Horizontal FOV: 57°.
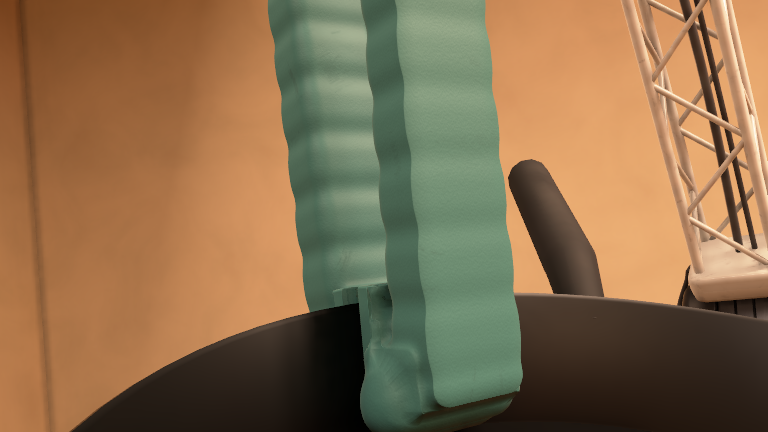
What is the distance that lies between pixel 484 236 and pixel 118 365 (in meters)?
3.20

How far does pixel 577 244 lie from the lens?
27.4cm

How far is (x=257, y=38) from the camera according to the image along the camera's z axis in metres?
3.07

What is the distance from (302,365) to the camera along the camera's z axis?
0.20m

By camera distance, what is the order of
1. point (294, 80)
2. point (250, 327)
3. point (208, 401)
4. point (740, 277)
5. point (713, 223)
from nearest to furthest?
1. point (208, 401)
2. point (294, 80)
3. point (740, 277)
4. point (713, 223)
5. point (250, 327)

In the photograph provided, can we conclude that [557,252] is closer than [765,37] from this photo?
Yes

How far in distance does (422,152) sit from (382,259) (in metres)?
0.06

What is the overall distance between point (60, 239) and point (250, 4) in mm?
1353

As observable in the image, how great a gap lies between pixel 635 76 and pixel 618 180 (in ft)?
1.32

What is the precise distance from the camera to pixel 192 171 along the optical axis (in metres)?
3.09

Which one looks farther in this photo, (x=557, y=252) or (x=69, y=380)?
(x=69, y=380)

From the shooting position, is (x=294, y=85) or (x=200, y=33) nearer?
(x=294, y=85)

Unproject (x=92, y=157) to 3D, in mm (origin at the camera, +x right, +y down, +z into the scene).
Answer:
(-1311, -263, 3206)

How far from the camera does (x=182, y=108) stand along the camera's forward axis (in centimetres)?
312.5

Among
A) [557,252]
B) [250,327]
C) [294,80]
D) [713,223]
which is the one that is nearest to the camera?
[294,80]

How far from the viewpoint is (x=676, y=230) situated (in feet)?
8.68

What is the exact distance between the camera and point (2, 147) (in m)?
3.11

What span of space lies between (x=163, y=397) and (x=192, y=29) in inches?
126.25

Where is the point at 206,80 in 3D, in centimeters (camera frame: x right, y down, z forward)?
(-77.4, -59.1, 311.0)

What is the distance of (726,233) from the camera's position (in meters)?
2.61

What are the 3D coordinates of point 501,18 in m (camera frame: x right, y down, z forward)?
(0.469, -0.788, 2.846)

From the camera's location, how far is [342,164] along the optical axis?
0.24 metres

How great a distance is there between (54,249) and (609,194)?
7.895 ft
